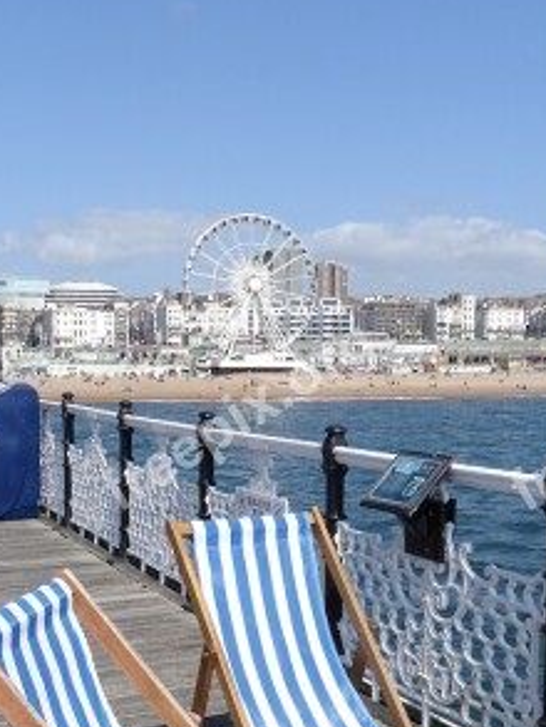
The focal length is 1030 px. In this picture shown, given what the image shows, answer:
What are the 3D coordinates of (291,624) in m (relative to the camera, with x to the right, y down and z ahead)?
(0.06, 0.83, 3.20)

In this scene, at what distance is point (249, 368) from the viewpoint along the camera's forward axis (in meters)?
80.2

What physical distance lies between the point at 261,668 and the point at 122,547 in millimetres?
4543

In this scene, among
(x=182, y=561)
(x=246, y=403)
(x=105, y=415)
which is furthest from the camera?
(x=246, y=403)

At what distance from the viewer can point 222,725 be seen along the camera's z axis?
12.8 ft

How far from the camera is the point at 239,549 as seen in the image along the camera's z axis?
10.6 ft

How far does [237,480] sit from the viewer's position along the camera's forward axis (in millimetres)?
28338

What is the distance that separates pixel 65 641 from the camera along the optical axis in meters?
2.38

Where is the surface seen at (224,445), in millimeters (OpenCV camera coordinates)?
(-274, 470, 5863)

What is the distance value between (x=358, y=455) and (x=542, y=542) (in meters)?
10.7

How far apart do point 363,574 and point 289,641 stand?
1.28 m

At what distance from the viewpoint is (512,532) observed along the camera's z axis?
615 inches

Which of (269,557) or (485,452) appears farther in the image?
(485,452)

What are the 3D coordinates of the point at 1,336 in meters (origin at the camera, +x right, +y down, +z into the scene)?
(-3.40, -0.31, 13.24)

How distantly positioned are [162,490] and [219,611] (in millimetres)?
3698

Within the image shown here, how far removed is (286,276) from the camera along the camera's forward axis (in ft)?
217

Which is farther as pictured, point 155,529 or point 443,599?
point 155,529

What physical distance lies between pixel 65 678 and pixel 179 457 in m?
4.68

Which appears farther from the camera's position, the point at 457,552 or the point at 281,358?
the point at 281,358

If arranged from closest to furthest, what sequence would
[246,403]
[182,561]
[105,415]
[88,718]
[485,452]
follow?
1. [88,718]
2. [182,561]
3. [105,415]
4. [485,452]
5. [246,403]

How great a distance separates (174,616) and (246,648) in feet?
9.16

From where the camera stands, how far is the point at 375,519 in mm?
14883

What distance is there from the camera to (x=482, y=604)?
3.64 meters
